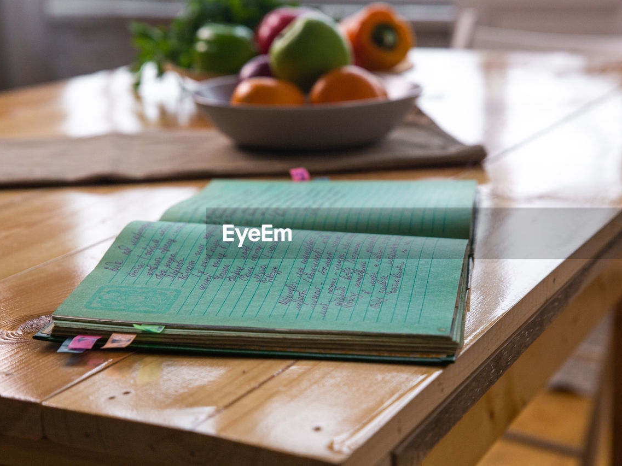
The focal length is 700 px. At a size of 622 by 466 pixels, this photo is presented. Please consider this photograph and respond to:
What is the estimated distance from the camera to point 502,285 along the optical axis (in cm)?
48

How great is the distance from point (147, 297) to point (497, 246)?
0.28 m

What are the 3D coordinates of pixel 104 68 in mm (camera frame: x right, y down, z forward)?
(-1037, -828, 3504)

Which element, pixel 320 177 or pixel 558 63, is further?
pixel 558 63

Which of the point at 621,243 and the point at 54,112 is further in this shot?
the point at 54,112

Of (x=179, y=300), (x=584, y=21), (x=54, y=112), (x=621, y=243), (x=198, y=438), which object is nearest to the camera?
(x=198, y=438)

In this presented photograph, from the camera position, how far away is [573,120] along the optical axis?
100 cm

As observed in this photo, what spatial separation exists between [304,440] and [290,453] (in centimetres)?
1

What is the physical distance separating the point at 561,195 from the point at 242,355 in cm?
42

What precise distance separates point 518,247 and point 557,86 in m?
0.80

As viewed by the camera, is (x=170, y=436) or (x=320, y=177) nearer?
(x=170, y=436)

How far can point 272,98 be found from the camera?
2.71 feet

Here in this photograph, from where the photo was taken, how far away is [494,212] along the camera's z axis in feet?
2.09

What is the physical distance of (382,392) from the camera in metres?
0.35

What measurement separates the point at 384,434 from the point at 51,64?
11.7 feet

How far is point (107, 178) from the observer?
0.79 meters

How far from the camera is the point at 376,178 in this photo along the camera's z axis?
0.77 m

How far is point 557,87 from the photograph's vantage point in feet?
4.04

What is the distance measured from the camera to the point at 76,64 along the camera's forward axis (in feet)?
11.7

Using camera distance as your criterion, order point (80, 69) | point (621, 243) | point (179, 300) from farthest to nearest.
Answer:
point (80, 69)
point (621, 243)
point (179, 300)

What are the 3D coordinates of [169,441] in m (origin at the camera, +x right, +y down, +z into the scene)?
(-0.07, 0.10, 0.33)

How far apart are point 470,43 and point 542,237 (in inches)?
55.4

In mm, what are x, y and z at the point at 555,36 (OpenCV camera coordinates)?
(751, -603, 2140)
